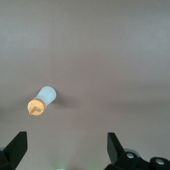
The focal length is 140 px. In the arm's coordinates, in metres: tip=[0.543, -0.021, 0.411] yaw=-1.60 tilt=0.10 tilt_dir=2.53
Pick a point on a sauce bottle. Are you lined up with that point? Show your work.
Sauce bottle: pixel (41, 101)
Going straight down, the gripper lands at: (79, 80)
Gap right in the image ≈ -0.114 m
Gap up in the image ≈ -0.042 m
Image right, in the arm's axes = (cos(yaw), sin(yaw)) = (cos(-1.60), sin(-1.60)) = (-0.029, -1.000)
Image up, in the arm's axes = (-sin(yaw), cos(yaw)) = (1.000, -0.029)
Move = gap right * image right + gap up * image up = -0.114 * (-0.029, -1.000) + (-0.042) * (1.000, -0.029) = (-0.039, 0.115) m
New position = tip + move = (0.543, -0.021) + (-0.039, 0.115) = (0.504, 0.094) m
Length of the move = sqrt((-0.039)^2 + 0.115^2) = 0.121 m
Lined up (within 0.02 m)? 0.121 >= 0.02, so no
